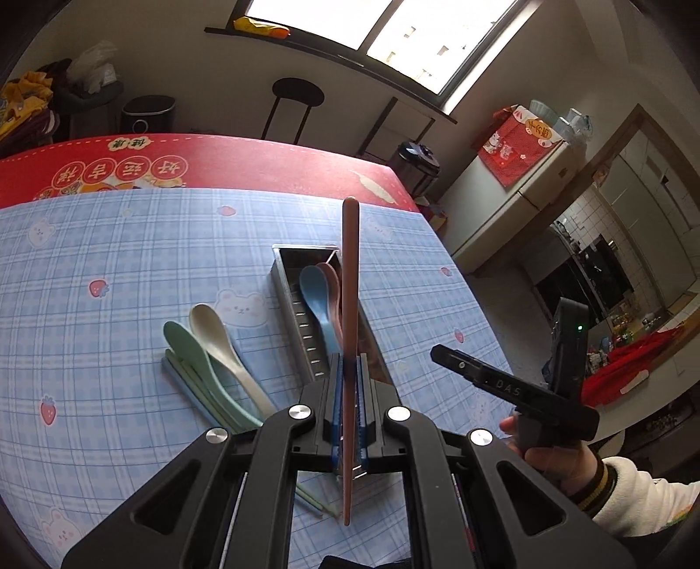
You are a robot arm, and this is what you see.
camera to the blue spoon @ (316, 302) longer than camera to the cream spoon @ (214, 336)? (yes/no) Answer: yes
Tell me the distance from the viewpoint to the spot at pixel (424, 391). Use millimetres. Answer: Roughly 352 millimetres.
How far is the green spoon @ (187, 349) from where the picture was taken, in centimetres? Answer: Roughly 22.2 centimetres.
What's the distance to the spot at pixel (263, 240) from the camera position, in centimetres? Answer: Roughly 37.2 centimetres from the viewpoint.
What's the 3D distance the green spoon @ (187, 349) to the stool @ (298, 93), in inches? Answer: I'd say 46.5 inches.
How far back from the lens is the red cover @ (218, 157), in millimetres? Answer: It's about 430 millimetres away.
